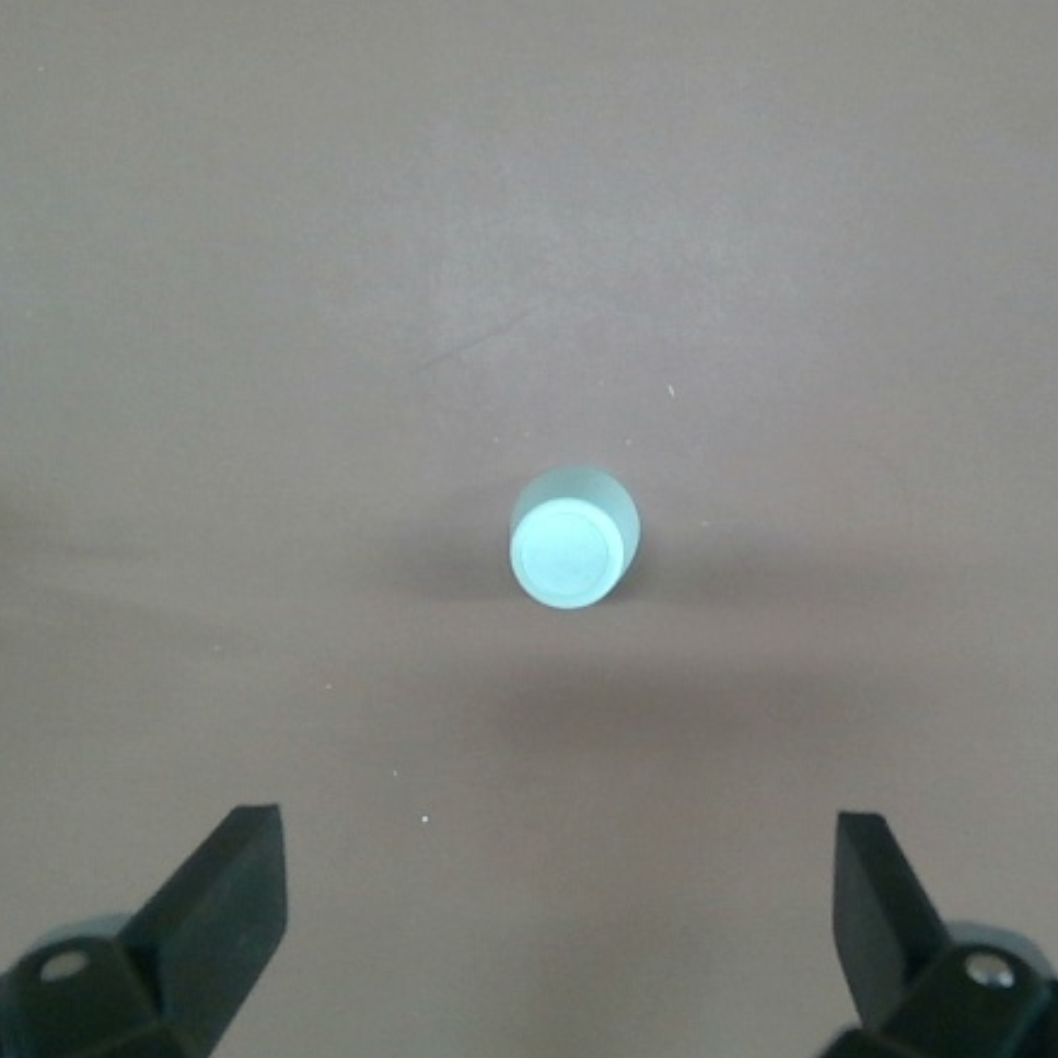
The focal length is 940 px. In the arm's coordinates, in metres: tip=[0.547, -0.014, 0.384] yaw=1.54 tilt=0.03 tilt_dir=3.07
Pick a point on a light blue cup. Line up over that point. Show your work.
Light blue cup: pixel (573, 537)
Where the gripper would land: (603, 563)
Error right in the picture ≈ -0.014 m
Error up in the picture ≈ 0.014 m
Picture right, in the arm's axes = (cos(yaw), sin(yaw)) = (cos(1.54), sin(1.54)) = (0.031, 1.000)
Picture up, in the arm's axes = (-sin(yaw), cos(yaw)) = (-1.000, 0.031)
Move = error right × picture right + error up × picture up = -0.014 × (0.031, 1.000) + 0.014 × (-1.000, 0.031) = (-0.014, -0.014) m
Goal = tip + move = (0.547, -0.014) + (-0.014, -0.014) = (0.533, -0.028) m
Length of the move = √((-0.014)² + (-0.014)²) = 0.01980 m
Lined up to begin with (within 0.02 m)? 0.01980 < 0.02, so yes
